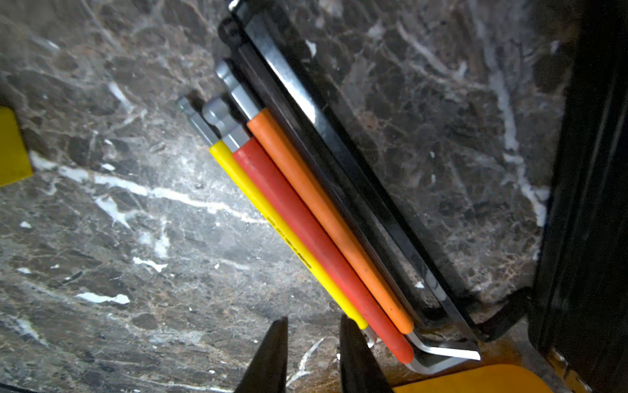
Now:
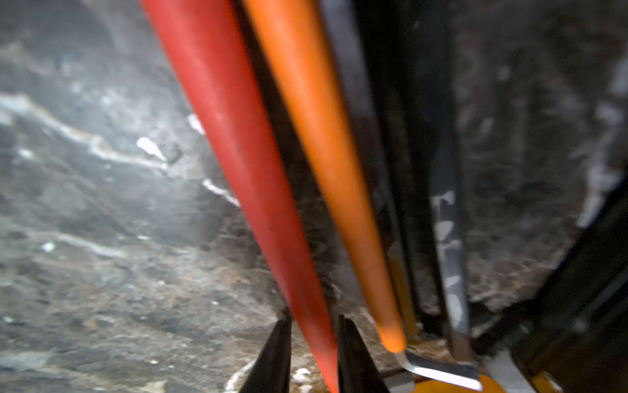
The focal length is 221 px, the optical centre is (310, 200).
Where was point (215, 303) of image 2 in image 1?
[292, 296]
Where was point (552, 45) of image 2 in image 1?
[454, 138]
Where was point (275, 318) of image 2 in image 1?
[329, 307]
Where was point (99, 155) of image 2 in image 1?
[245, 221]
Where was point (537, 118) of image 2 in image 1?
[465, 169]
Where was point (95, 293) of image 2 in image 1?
[232, 292]
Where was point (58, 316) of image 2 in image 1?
[212, 307]
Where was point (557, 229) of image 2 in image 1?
[519, 229]
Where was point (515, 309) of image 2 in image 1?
[519, 296]
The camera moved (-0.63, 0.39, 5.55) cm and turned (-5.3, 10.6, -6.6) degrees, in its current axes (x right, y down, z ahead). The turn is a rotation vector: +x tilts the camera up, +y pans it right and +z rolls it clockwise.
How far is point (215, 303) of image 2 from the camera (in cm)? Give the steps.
In image 1: (292, 296)
Lens distortion: small, but non-square pixels can throw off triangulation
Estimated depth: about 8.4 cm
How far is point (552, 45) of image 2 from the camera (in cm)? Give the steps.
In image 1: (454, 138)
Lens distortion: small, but non-square pixels can throw off triangulation
Estimated depth: about 4.9 cm
